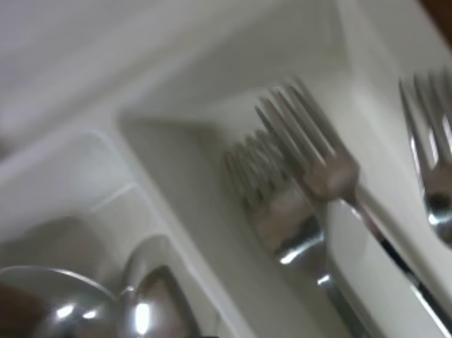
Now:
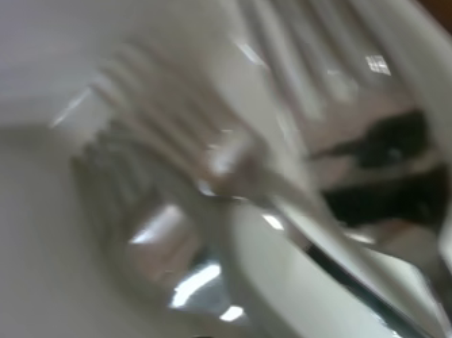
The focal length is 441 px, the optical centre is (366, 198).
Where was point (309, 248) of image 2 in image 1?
[382, 240]
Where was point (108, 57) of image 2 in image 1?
[268, 91]
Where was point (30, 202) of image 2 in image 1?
[203, 177]
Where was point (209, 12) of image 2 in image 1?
[341, 78]
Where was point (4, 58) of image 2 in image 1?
[217, 85]
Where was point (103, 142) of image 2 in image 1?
[249, 145]
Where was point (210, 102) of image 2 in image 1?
[329, 134]
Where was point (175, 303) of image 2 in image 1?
[284, 260]
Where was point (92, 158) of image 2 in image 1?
[240, 155]
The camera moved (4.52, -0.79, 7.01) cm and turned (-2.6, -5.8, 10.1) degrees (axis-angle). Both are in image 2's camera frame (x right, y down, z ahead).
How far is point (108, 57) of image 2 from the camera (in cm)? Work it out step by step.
In image 1: (268, 91)
Lens distortion: small
Without the rotation = (268, 91) rotated by (2.6, 5.8, -10.1) degrees = (294, 87)
Disparity in x = 294 - 108 = 186 px
Pixels from centre = 294 - 366 = -72 px
Depth = (focal length * move right - pixels from centre * move ahead) / disparity = (441 * 4.52 - (-72) * 7.01) / 186 = (1993.32 - (-504.72)) / 186 = 2498.04 / 186 = 13.4 cm
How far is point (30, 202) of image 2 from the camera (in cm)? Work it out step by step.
In image 1: (203, 177)
Lens distortion: too large to triangulate
Depth ≈ 12.7 cm
